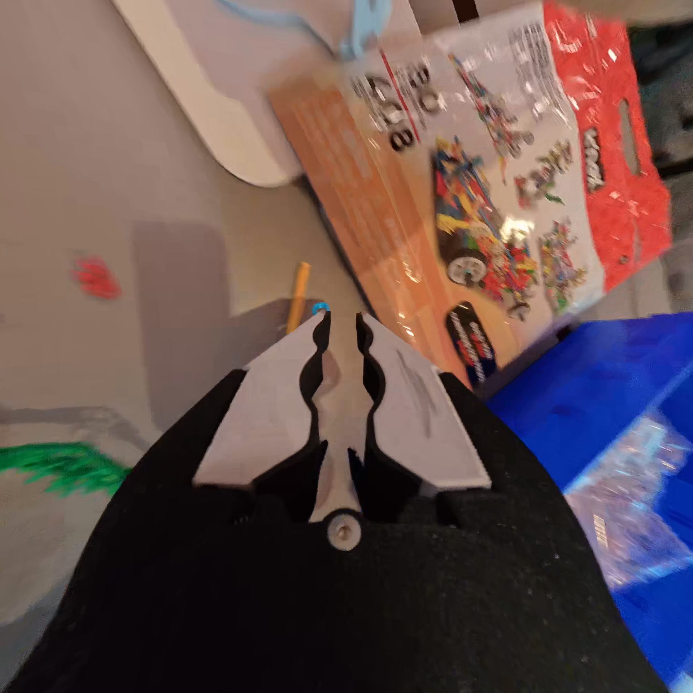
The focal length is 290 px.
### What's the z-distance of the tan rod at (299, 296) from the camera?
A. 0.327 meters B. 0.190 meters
B.

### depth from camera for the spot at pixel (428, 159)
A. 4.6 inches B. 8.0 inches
B.

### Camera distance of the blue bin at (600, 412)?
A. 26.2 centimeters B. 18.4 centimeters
B.

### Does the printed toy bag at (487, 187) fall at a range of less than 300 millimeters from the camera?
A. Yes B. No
A.

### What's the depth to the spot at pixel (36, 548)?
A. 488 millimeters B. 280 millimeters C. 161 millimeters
C.

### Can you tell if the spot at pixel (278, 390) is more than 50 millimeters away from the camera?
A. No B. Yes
B.

